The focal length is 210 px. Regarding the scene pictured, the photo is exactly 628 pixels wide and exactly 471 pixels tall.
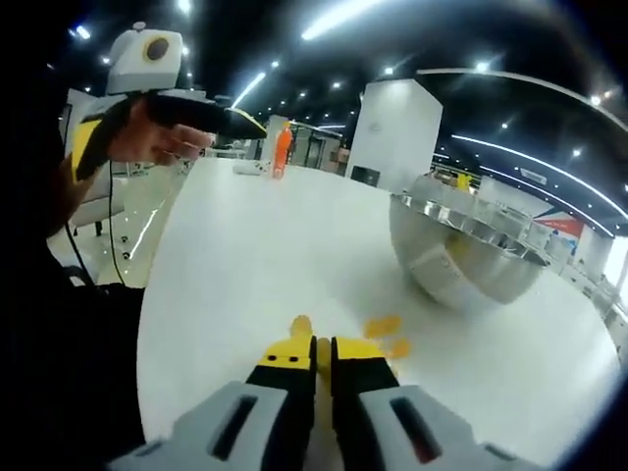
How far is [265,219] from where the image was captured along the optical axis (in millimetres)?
348

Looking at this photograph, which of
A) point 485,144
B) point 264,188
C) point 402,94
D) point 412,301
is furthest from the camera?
point 485,144

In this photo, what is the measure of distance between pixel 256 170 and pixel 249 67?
14.271 ft

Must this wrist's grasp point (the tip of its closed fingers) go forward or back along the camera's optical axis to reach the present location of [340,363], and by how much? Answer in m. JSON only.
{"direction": "back", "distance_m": 0.048}

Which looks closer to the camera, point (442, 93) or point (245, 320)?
point (245, 320)

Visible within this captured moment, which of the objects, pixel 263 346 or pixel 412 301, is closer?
pixel 263 346

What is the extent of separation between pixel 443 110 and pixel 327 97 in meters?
2.785

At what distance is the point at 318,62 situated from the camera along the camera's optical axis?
277.9 centimetres

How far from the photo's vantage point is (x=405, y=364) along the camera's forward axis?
127mm

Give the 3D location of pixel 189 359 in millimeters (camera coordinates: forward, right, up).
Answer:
(93, -83, -76)

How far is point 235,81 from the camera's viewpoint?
3.861m

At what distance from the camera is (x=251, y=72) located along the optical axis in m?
3.348

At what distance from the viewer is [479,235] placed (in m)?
0.240

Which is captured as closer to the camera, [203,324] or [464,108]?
[203,324]

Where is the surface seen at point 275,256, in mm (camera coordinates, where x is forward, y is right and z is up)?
(242, -57, -23)

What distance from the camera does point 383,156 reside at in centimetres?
287.7

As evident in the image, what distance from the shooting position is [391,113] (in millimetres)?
2690

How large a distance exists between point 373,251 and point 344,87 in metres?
4.685

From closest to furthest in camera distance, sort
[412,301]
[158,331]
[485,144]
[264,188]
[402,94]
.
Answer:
[158,331] → [412,301] → [264,188] → [402,94] → [485,144]

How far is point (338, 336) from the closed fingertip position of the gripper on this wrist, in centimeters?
3.0

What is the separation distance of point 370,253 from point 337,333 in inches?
7.16

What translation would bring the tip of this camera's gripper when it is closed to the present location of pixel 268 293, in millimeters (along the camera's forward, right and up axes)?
(50, -60, 5)

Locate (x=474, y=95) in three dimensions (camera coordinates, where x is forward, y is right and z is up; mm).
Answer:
(2117, 2520, 2367)

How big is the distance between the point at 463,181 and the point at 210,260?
8.901ft

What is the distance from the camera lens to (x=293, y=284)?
201 mm

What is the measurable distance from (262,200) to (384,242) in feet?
0.916

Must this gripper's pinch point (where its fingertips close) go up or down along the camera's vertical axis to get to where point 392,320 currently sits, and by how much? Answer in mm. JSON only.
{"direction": "down", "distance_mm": 23}
